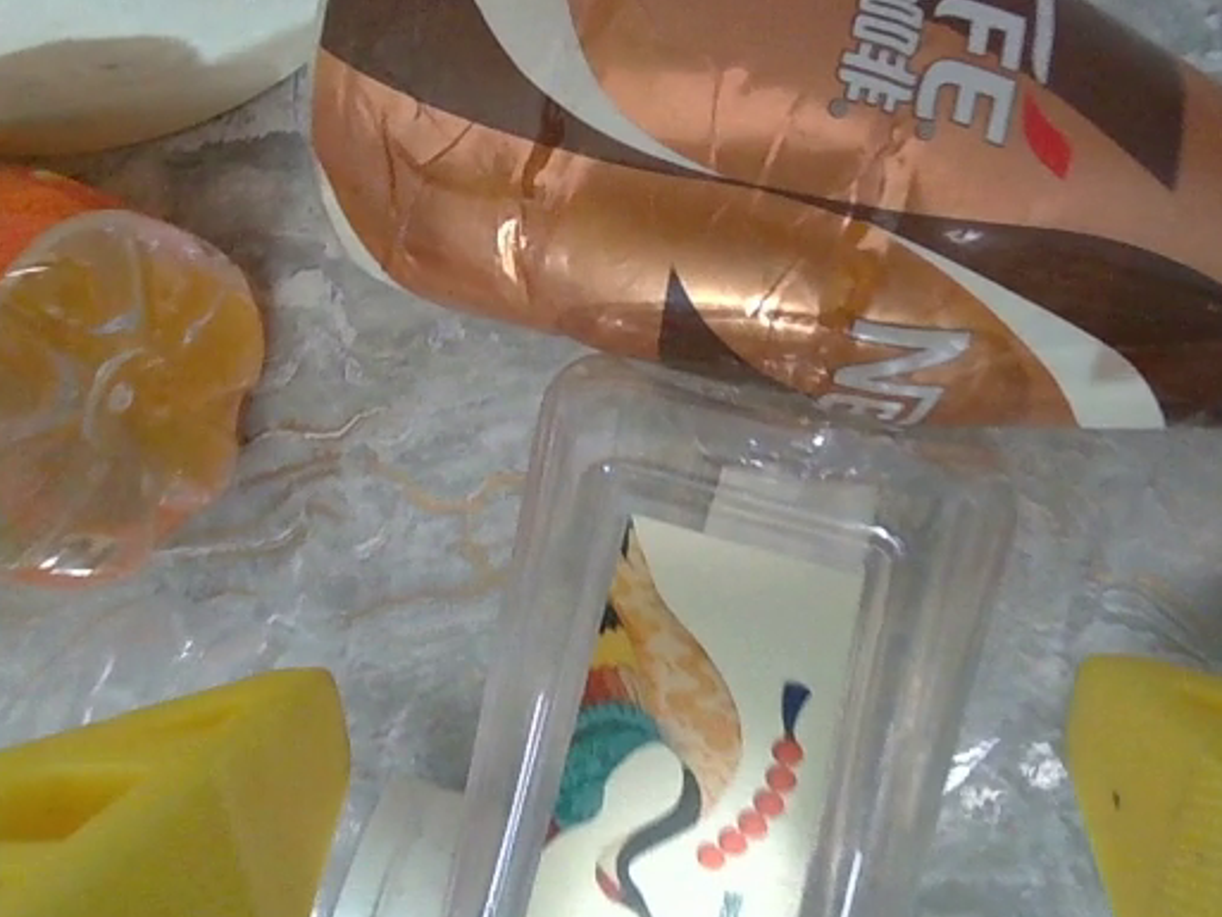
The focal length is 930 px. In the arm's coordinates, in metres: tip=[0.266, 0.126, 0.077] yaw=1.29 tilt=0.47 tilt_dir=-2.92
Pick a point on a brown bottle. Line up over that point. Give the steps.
Brown bottle: at (641, 113)
Spot straight below the gripper: (715, 696)
Gap right in the image ~ -0.006 m
Gap up in the image ~ 0.061 m
Image right, in the arm's axes = (cos(yaw), sin(yaw)) = (cos(1.29), sin(1.29)) = (0.277, 0.961)
Image up, in the arm's axes = (-sin(yaw), cos(yaw)) = (-0.961, 0.277)
Move = gap right * image right + gap up * image up = -0.006 * (0.277, 0.961) + 0.061 * (-0.961, 0.277) = (-0.060, 0.011) m
New position = tip + move = (0.266, 0.126) + (-0.060, 0.011) = (0.206, 0.137) m
Length of the move = sqrt((-0.060)**2 + 0.011**2) = 0.061 m
Lined up to begin with (within 0.02 m)? 0.061 >= 0.02, so no
